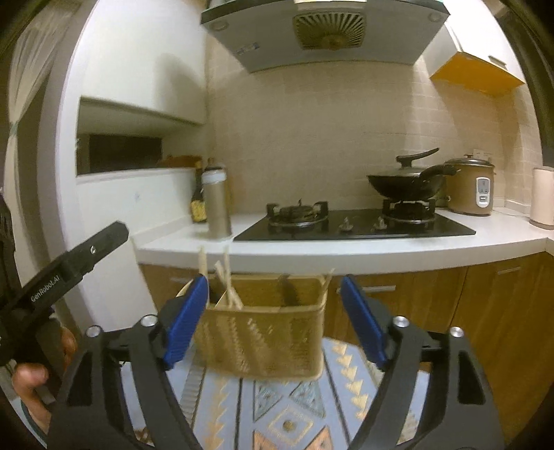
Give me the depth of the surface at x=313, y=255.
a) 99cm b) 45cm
b) 45cm

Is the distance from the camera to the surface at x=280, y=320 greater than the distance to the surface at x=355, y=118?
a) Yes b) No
b) No

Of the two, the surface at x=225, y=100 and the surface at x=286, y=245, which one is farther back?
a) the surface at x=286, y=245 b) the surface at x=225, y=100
b) the surface at x=225, y=100

